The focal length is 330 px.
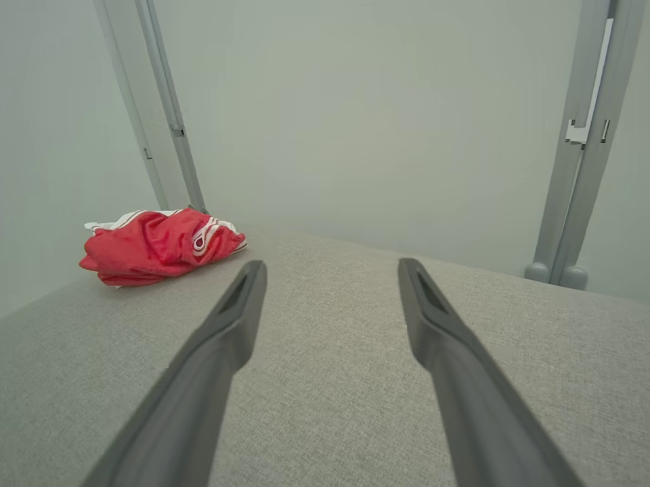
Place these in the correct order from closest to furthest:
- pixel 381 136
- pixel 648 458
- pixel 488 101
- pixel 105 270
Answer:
1. pixel 648 458
2. pixel 105 270
3. pixel 488 101
4. pixel 381 136

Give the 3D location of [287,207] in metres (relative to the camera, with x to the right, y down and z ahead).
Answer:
(-0.091, -0.089, 0.815)

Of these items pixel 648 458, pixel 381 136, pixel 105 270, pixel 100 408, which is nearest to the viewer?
pixel 648 458

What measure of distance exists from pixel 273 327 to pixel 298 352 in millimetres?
42

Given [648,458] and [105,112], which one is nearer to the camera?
[648,458]

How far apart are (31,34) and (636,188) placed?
1.06 meters

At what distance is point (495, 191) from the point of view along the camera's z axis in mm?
570

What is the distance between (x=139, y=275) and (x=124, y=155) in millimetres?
539

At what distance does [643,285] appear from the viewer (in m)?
0.52

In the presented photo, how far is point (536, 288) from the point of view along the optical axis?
34.5 cm

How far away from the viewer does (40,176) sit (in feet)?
2.09

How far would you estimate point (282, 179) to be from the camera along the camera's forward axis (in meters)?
0.79

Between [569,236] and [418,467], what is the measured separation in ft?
1.70

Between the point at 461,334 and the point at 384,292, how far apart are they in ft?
0.89

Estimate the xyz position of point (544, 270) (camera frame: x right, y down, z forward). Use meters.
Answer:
(0.384, 0.047, 0.583)

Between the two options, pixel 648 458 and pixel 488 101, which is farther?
pixel 488 101

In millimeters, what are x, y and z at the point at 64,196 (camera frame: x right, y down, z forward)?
(-547, -99, 680)

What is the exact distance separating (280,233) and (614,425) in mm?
411

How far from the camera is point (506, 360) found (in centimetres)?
24.9

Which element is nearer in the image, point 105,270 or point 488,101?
point 105,270

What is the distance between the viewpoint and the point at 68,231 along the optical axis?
690 millimetres

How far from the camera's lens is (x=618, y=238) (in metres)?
0.51

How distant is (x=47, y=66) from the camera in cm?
62.4
